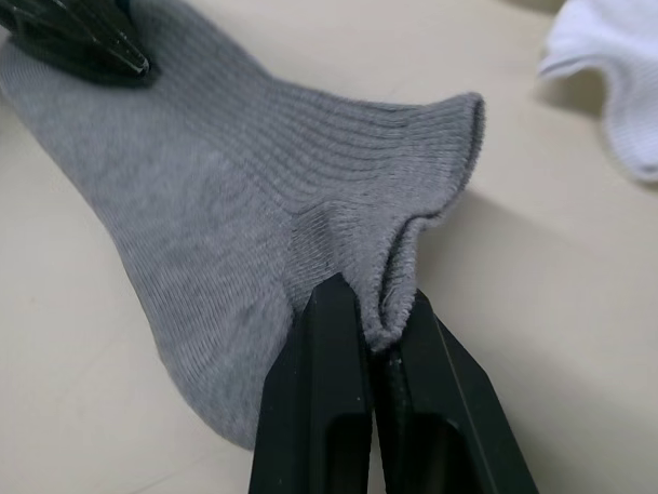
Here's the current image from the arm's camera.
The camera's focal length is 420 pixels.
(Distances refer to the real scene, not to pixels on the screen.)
Operator: how far the spot at pixel column 534, row 448 from the spot at pixel column 386, row 82
A rough figure will do.
Robot: 130 mm
Operator: What is the direct line distance between the spot at pixel column 339, row 364 and the spot at pixel column 470, row 120? A rough figure will do.
Robot: 64 mm
Operator: which is deeper the spot at pixel column 386, row 82 or the spot at pixel column 470, row 120
Robot: The spot at pixel column 386, row 82
Operator: From the camera's point of view, which is nearer: the spot at pixel column 173, row 47 or the spot at pixel column 616, row 477?
Robot: The spot at pixel column 616, row 477
Operator: Is the spot at pixel column 339, row 364 less than 30 mm from the camera?
Robot: No
Operator: how far the spot at pixel column 173, row 47 from the spot at pixel column 551, row 130
A rough figure will do.
Robot: 144 mm
